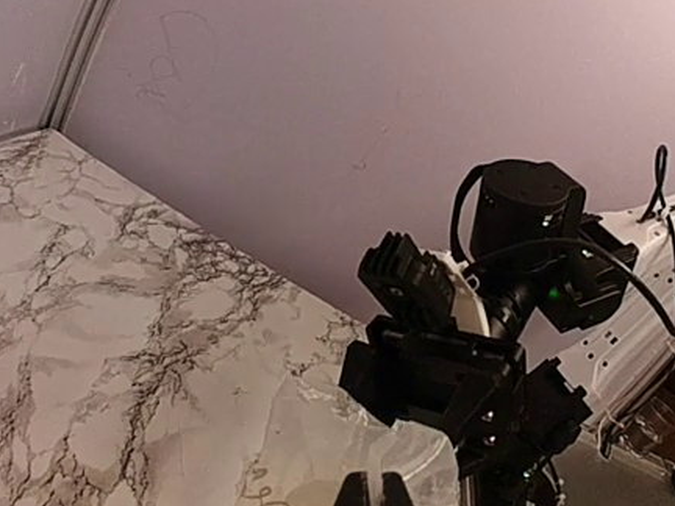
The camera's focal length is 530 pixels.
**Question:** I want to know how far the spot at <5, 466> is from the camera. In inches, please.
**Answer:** Around 11.8 in.

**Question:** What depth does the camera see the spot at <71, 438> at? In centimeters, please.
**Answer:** Somewhere near 35.1 cm.

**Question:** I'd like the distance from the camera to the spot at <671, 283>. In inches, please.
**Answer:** It's about 17.2 in away.

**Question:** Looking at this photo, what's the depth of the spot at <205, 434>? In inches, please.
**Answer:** Close to 16.9 in.

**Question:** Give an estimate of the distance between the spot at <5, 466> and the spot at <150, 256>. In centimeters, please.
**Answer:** About 33.0 cm.

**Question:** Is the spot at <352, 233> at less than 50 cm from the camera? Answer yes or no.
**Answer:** No.

